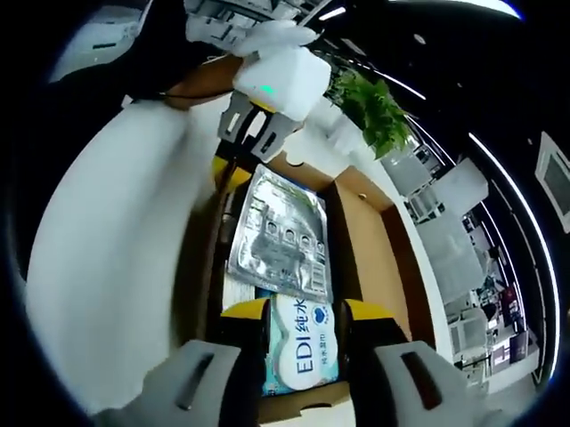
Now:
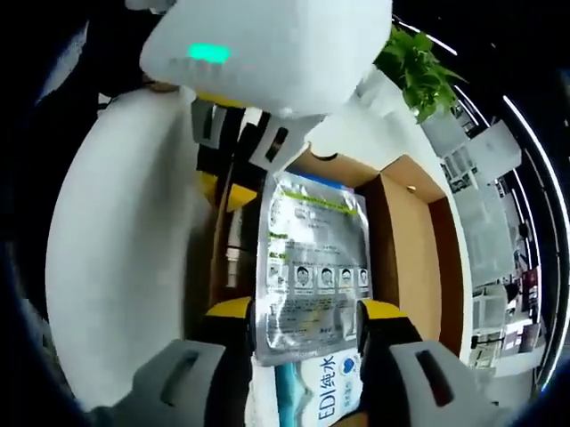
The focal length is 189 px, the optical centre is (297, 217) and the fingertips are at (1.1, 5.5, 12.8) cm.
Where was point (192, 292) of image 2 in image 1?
[186, 253]
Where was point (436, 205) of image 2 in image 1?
[388, 214]
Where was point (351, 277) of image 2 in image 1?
[310, 244]
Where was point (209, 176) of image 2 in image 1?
[223, 160]
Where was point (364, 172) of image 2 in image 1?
[323, 178]
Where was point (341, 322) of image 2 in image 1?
[301, 274]
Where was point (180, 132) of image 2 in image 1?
[189, 137]
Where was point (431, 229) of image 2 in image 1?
[385, 233]
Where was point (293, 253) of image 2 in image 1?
[267, 212]
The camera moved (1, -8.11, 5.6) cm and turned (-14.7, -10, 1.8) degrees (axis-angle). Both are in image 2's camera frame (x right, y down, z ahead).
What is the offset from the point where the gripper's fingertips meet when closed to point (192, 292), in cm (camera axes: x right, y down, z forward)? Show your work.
Same point in image 1: (186, 253)
Lens distortion: too large to triangulate
Depth ≈ 15.2 cm
Right of the camera ≈ -10.2 cm
Down from the camera ≈ 7.3 cm
From the fingertips = (right, down, depth) - fingertips = (-10.2, 7.3, 15.2) - (1.1, 5.5, 12.8) = (-11.3, 1.8, 2.4) cm
Between the fingers? no
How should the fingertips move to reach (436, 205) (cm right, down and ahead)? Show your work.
Same point in image 1: (388, 214)
Lens distortion: large, but it has little effect on this depth
Without the rotation = (388, 214) rotated by (14.7, 10, -1.8) degrees = (437, 157)
Shift in y = 157 - 205 = -48 px
Pixels from centre = 157 - 217 = -60 px
Depth = (focal length × move down - pixels from centre × move ahead) / shift = (189 × (-8.11) - (-60) × 5.6) / (-48) = (-1532.79 - (-336)) / (-48) = -1196.79 / (-48) = 24.9 cm
Right of the camera ≈ 23.0 cm
Down from the camera ≈ -1.8 cm
From the fingertips = (right, down, depth) - fingertips = (23.0, -1.8, 24.9) - (1.1, 5.5, 12.8) = (21.9, -7.3, 12.1) cm
Between the fingers? no
